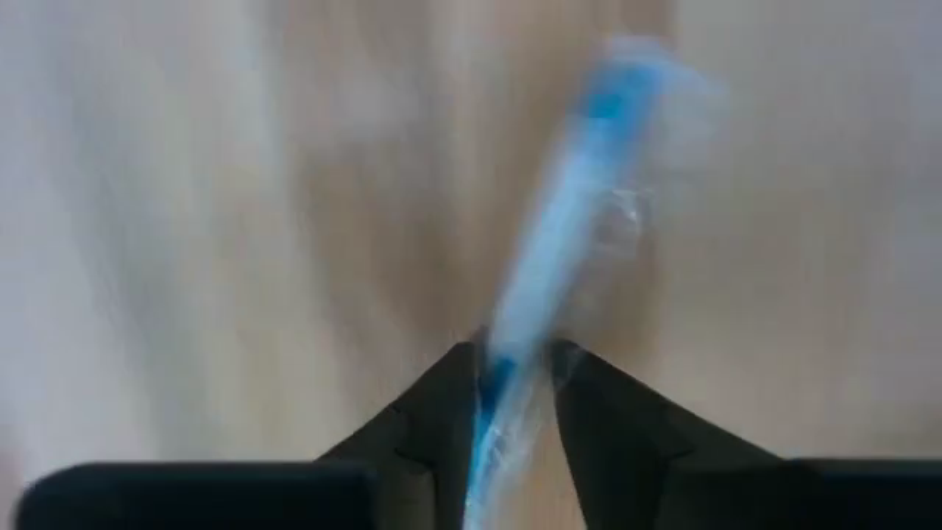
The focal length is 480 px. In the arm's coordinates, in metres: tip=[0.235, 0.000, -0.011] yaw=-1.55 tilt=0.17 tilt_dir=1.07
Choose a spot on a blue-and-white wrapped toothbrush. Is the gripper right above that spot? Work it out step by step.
Blue-and-white wrapped toothbrush: at (567, 265)
Going straight down, the gripper lands at: (518, 352)
Gap right in the picture ~ 0.009 m
Gap up in the picture ~ 0.022 m
Picture right, in the arm's axes = (cos(yaw), sin(yaw)) = (cos(-1.55), sin(-1.55)) = (0.021, -1.000)
Picture up, in the arm's axes = (-sin(yaw), cos(yaw)) = (1.000, 0.021)
Move = gap right * picture right + gap up * picture up = 0.009 * (0.021, -1.000) + 0.022 * (1.000, 0.021) = (0.022, -0.009) m
New position = tip + move = (0.235, 0.000) + (0.022, -0.009) = (0.257, -0.009) m
Length of the move = sqrt(0.022**2 + (-0.009)**2) = 0.024 m
Lined up (within 0.02 m)? 0.024 >= 0.02, so no
